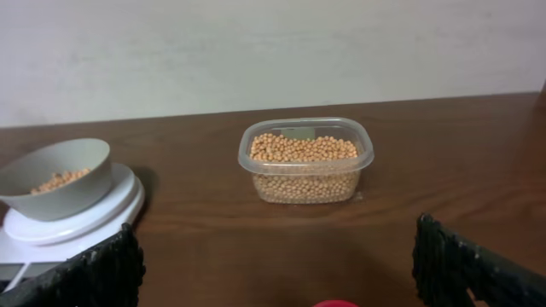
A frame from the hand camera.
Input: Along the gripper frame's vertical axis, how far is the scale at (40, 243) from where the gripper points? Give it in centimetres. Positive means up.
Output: -14.0
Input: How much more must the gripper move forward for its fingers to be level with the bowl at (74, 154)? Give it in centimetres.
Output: 26.0
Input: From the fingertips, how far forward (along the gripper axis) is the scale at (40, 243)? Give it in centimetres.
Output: 15.4
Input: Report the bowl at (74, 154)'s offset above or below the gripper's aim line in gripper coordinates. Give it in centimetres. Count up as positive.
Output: -8.5
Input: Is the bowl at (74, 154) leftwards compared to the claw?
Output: yes
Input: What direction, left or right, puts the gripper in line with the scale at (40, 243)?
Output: left
